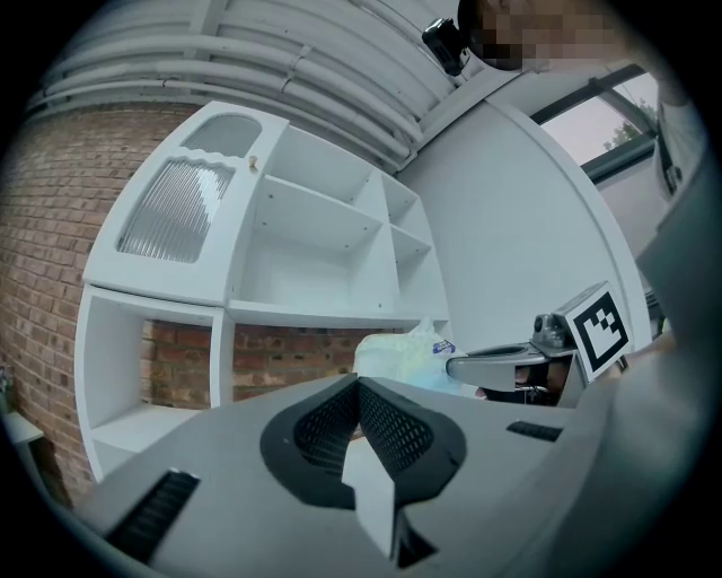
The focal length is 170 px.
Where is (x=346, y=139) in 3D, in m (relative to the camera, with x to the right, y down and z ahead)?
(-0.106, -1.103, 1.009)

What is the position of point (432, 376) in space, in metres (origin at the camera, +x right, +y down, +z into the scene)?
(0.080, 0.097, 0.170)

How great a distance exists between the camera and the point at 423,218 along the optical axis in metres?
0.772

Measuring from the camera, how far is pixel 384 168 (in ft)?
4.198

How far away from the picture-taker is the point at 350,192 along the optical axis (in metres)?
0.748

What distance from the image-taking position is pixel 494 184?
0.749 metres

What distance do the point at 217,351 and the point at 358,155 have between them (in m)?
1.511

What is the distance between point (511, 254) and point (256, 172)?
1.070 meters

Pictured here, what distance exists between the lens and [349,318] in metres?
0.405

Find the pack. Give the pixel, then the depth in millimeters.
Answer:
(397, 355), 179 millimeters

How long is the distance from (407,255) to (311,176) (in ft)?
1.818

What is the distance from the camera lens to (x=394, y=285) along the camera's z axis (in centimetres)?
49.4

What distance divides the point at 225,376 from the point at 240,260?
0.852ft

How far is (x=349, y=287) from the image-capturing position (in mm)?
684

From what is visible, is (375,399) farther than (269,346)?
No

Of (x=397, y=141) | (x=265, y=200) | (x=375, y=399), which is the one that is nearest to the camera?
(x=375, y=399)

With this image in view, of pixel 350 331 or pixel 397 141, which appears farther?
pixel 397 141

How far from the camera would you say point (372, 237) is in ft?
1.924
